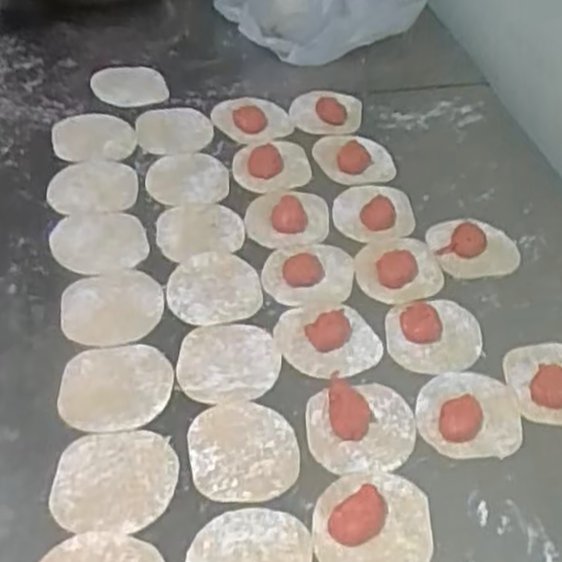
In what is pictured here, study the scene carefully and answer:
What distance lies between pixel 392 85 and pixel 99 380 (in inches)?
22.09

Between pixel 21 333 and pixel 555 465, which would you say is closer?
pixel 555 465

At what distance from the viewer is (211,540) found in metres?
0.53

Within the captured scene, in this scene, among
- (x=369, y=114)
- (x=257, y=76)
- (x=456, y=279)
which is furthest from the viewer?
(x=257, y=76)

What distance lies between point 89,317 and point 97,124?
28.6 cm

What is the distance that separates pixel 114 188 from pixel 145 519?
35.8cm

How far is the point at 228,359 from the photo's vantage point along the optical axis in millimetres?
639

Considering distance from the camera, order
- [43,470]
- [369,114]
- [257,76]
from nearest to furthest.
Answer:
1. [43,470]
2. [369,114]
3. [257,76]

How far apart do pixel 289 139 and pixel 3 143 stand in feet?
1.02

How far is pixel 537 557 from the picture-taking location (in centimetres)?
53.7

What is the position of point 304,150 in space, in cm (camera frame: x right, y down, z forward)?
(2.6, -14.4, 83.4)

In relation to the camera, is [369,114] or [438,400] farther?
[369,114]

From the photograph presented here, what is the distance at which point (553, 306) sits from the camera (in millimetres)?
707

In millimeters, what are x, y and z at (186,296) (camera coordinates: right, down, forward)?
(-84, 14, 682)

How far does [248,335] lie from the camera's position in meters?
0.66

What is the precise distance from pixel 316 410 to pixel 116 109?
453 mm

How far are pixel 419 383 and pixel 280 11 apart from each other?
0.58 m

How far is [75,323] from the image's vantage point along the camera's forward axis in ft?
2.15

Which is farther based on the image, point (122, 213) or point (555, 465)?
point (122, 213)

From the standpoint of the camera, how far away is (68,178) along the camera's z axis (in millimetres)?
785

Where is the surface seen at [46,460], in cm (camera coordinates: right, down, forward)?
(-17.3, 13.2, 56.9)

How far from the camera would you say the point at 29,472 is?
0.56 m

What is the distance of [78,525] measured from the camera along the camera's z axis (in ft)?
1.75
